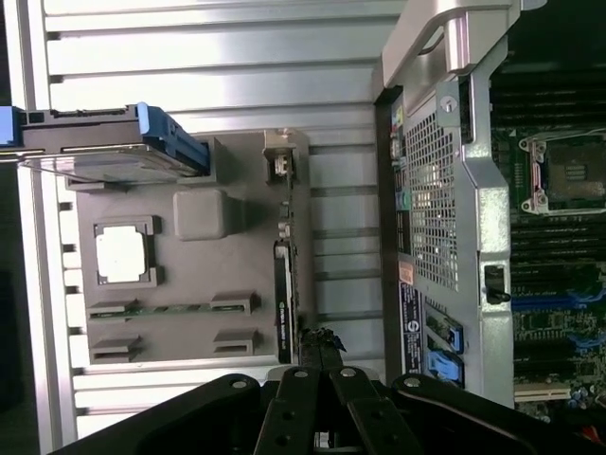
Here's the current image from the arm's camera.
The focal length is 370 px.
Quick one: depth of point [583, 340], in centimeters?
34.0 centimeters.
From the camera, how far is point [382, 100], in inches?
12.9 inches.
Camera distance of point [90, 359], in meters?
0.327 meters.
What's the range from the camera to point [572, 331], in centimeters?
34.1 centimeters.
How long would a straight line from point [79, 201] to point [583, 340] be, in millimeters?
486 millimeters.
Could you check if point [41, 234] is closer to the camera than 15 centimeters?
Nope.
